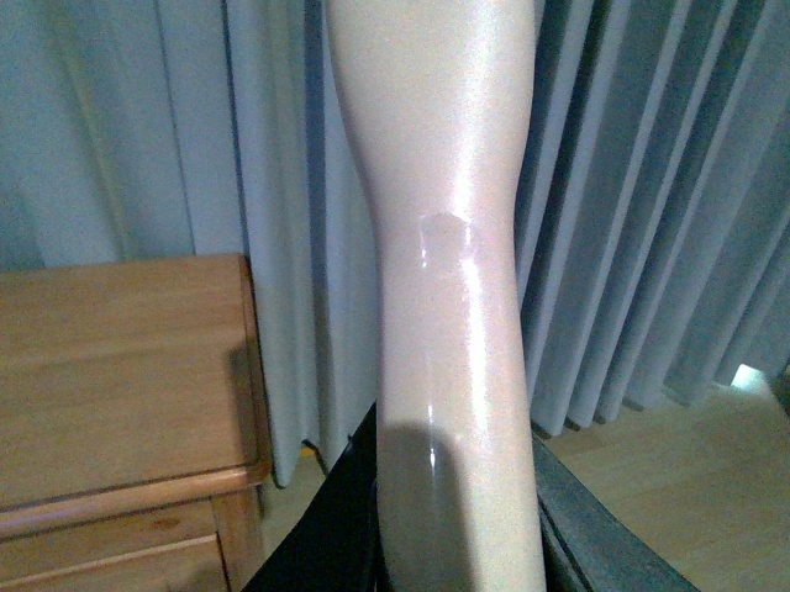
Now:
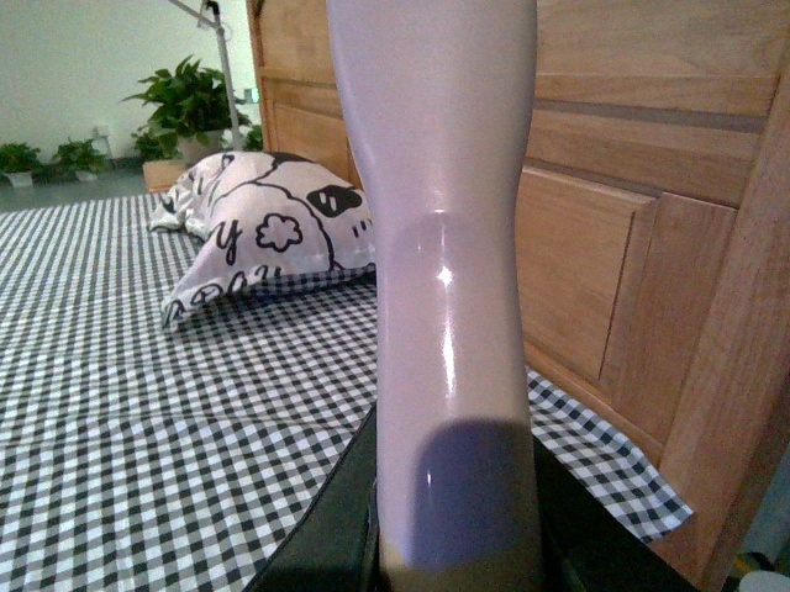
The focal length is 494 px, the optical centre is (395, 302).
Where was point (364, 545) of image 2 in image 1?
on the gripper
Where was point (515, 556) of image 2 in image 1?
on the gripper
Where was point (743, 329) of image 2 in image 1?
out of view
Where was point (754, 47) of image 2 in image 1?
out of view
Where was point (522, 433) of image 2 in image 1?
on the gripper
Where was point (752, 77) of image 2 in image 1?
out of view
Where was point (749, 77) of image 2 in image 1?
out of view
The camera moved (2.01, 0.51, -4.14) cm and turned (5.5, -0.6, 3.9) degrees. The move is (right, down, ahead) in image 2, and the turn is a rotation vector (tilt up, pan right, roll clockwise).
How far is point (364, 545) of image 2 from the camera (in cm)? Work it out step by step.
Match in image 1: it moves with the camera, so can't triangulate
Depth: about 6.7 cm
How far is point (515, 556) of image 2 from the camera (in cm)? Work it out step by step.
Match in image 1: it moves with the camera, so can't triangulate
Depth: about 6.5 cm
